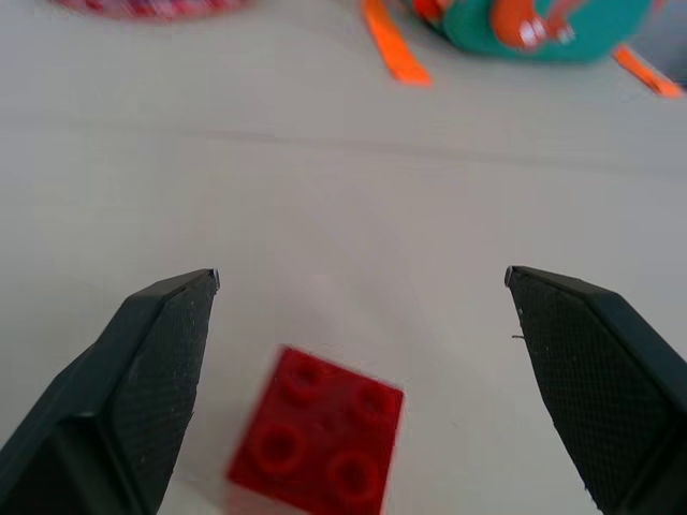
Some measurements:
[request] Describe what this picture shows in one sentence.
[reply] A red toy brick with four studs sits on a pale surface below an open gripper, with a teal and orange item and a pinkish patterned item blurred at the top edge.
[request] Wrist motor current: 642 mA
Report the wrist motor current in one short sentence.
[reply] The wrist motor current is 642 mA.
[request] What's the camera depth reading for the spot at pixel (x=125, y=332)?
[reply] 0.066 meters
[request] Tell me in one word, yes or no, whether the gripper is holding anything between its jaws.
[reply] No
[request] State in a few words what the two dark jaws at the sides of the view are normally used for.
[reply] Gripping objects
